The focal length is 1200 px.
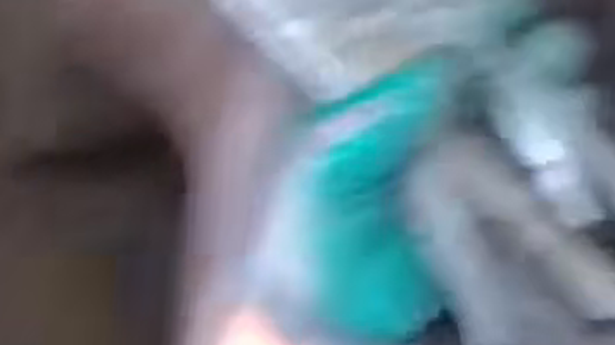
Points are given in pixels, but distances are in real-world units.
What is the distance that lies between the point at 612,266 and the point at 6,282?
74.9 centimetres

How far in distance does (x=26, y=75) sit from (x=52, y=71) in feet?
0.090

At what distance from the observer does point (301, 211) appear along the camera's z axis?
0.401 meters

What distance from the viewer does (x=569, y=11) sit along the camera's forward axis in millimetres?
442

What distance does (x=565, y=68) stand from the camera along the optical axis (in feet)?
1.283

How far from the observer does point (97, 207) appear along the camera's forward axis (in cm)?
111.5

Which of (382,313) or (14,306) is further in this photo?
(14,306)

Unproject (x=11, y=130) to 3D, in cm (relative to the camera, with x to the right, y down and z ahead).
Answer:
(-24.4, -3.5, 101.2)

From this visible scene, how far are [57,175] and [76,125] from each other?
0.048 meters

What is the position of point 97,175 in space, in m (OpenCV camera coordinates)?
(-0.190, 0.002, 1.105)

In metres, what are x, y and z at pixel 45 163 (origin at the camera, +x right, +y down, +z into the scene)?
(-0.226, -0.008, 1.058)

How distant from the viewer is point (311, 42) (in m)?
0.425

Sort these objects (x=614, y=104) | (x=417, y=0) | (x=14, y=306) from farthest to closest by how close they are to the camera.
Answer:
(x=14, y=306), (x=614, y=104), (x=417, y=0)

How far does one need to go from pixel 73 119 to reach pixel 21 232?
10.6cm

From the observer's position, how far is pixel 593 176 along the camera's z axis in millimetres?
396

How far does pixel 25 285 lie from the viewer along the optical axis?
42.02 inches

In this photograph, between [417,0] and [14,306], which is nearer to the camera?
[417,0]

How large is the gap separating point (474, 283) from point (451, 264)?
1.0cm

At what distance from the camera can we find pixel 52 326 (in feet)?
3.600

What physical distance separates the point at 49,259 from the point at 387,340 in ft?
2.334

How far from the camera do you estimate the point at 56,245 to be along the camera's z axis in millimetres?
1087

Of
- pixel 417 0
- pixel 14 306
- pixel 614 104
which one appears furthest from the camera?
pixel 14 306
